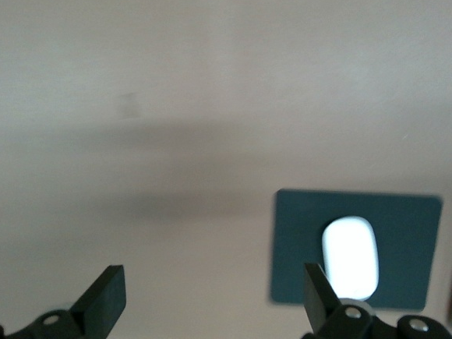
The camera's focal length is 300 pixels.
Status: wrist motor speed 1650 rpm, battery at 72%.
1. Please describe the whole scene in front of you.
A white computer mouse sits on a dark teal rectangular pad, which lies on a plain, pale, slightly shiny surface. Two black gripper fingers reach in from the bottom of the view, one at the left and one at the right near the mouse. The rest of the surface is empty apart from some soft shadows.
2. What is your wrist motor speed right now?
1650 rpm
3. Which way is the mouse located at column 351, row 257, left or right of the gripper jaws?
Right, I think.
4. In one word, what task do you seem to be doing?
Grasping
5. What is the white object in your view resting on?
The white mouse is resting on a dark mouse pad.
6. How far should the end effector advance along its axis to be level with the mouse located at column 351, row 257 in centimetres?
Something like 19.5 cm.
